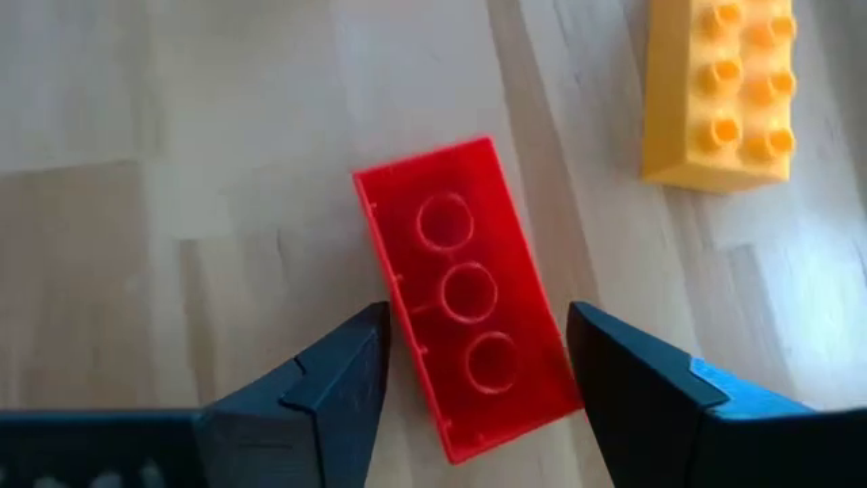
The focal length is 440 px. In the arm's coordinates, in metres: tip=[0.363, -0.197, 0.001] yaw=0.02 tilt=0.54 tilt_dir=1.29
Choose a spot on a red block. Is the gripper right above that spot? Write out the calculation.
Red block: pixel (466, 293)
Where the gripper would land: (483, 319)
Offset right in the image ≈ -0.008 m
Offset up in the image ≈ 0.005 m
Image right, in the arm's axes = (cos(yaw), sin(yaw)) = (cos(0.02), sin(0.02)) = (1.000, 0.020)
Image up, in the arm's axes = (-sin(yaw), cos(yaw)) = (-0.020, 1.000)
Move = offset right × image right + offset up × image up = -0.008 × (1.000, 0.020) + 0.005 × (-0.020, 1.000) = (-0.008, 0.005) m
Target = tip + move = (0.363, -0.197) + (-0.008, 0.005) = (0.355, -0.192) m
Distance to move = √((-0.008)² + 0.005²) = 0.009 m
Lined up (within 0.02 m)? 0.009 < 0.02, so yes
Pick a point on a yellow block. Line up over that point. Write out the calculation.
Yellow block: pixel (717, 88)
Where the gripper would land: (483, 319)
Offset right in the image ≈ 0.058 m
Offset up in the image ≈ 0.059 m
Image right, in the arm's axes = (cos(yaw), sin(yaw)) = (cos(0.02), sin(0.02)) = (1.000, 0.020)
Image up, in the arm's axes = (-sin(yaw), cos(yaw)) = (-0.020, 1.000)
Move = offset right × image right + offset up × image up = 0.058 × (1.000, 0.020) + 0.059 × (-0.020, 1.000) = (0.057, 0.060) m
Target = tip + move = (0.363, -0.197) + (0.057, 0.060) = (0.420, -0.137) m
Distance to move = √(0.057² + 0.060²) = 0.083 m
Lined up to begin with (within 0.02 m)? 0.083 ≥ 0.02, so no
